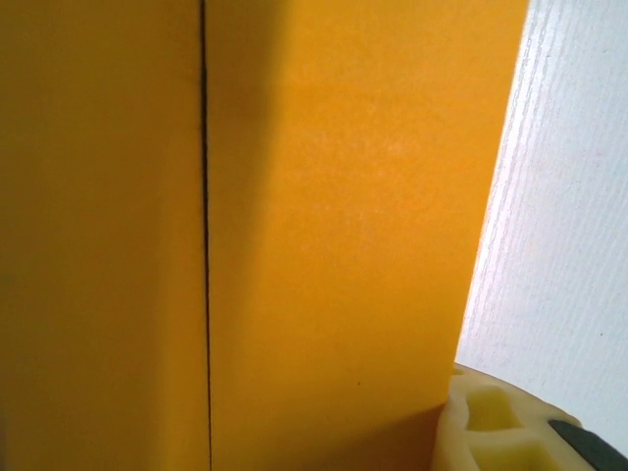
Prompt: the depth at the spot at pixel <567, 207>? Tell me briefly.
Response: Looking through the camera, the spot at pixel <567, 207> is about 16 centimeters away.

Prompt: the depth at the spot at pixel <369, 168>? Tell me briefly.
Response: Looking through the camera, the spot at pixel <369, 168> is about 6 centimeters away.

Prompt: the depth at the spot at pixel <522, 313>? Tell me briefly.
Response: Looking through the camera, the spot at pixel <522, 313> is about 18 centimeters away.

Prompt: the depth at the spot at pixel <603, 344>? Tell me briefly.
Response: Looking through the camera, the spot at pixel <603, 344> is about 19 centimeters away.

